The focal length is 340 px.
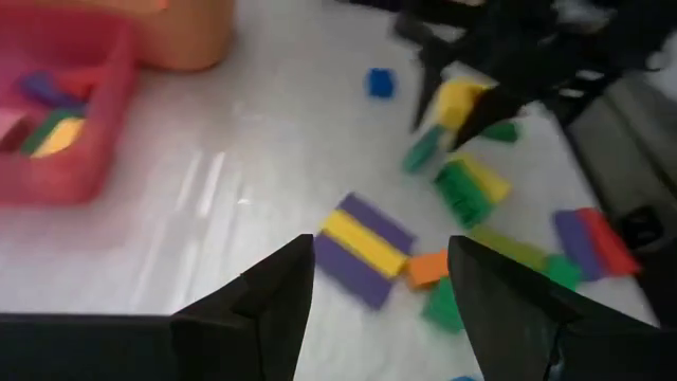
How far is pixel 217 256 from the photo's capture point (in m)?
0.28

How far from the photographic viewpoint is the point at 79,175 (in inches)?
9.93

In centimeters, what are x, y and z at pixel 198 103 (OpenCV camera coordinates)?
(-15.5, -9.9, 37.0)

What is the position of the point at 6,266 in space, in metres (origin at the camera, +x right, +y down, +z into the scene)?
(-0.237, 0.051, 0.240)

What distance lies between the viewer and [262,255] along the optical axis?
284 millimetres

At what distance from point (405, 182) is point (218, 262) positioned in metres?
0.20

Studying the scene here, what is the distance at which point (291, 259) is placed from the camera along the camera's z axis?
86 mm

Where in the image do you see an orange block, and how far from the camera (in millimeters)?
(427, 268), 292 millimeters

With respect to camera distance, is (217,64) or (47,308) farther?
(217,64)

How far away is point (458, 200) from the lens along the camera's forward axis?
1.121ft

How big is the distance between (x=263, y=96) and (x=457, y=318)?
30.6 cm

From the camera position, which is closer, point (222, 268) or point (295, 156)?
point (222, 268)

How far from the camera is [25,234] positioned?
0.835 ft

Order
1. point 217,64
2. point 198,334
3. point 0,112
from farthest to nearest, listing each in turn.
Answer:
1. point 217,64
2. point 0,112
3. point 198,334

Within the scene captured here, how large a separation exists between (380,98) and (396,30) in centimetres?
15.2

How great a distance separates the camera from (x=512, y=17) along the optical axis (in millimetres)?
261

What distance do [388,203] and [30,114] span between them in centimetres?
34.3

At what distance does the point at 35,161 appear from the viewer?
221mm
